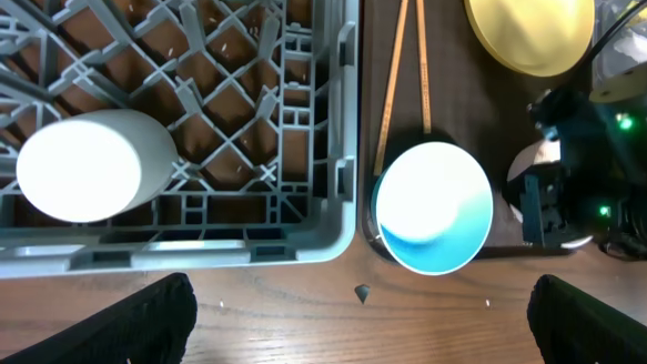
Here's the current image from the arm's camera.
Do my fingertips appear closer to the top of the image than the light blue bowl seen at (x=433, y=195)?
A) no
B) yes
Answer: A
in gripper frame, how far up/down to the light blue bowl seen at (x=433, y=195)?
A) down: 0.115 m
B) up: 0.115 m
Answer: A
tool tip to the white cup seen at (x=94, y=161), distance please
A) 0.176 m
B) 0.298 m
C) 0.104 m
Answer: A
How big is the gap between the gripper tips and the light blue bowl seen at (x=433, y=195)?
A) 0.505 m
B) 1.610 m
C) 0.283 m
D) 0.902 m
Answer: C
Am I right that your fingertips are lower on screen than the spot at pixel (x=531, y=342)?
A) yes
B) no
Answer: B
